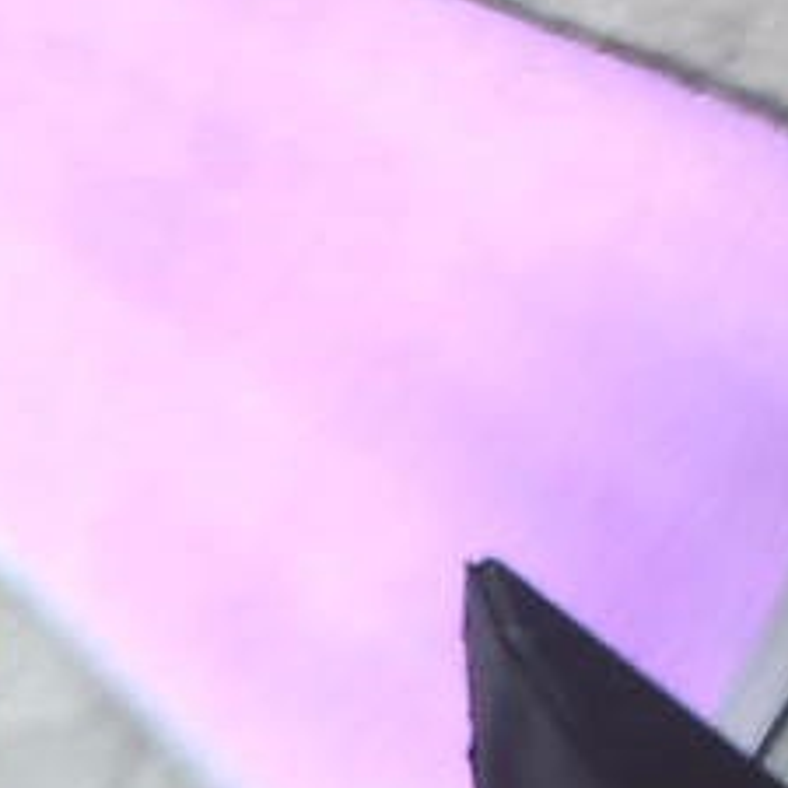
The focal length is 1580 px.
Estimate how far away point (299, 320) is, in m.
0.261
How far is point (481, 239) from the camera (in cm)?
24.3
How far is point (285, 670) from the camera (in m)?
0.244
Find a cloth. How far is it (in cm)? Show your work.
Location: (362, 337)
Edges: (189, 760), (516, 20)
Span in pixels = √((516 - 189)² + (760 - 20)²) = 809 px
True span ≈ 12.7 cm
Depth = focal length · true span / span in pixels = 1580 · 12.7 / 809 = 24.8 cm
